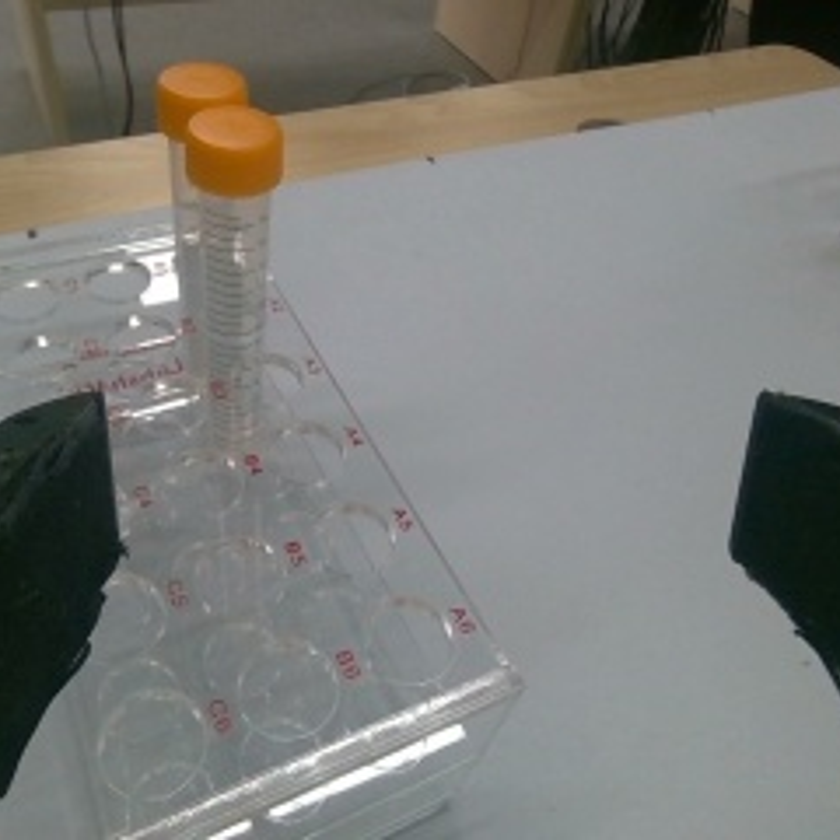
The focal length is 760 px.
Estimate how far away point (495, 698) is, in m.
0.136
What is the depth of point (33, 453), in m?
0.080
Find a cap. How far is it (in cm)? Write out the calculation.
Location: (236, 138)
Edge pixels: (187, 152), (281, 152)
Span in the image = 281 - 187 = 94 px
Actual span ≈ 2.0 cm
Depth = focal length × actual span / span in the image = 760 × 2.0 / 94 = 16.2 cm
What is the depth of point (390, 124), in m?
0.461
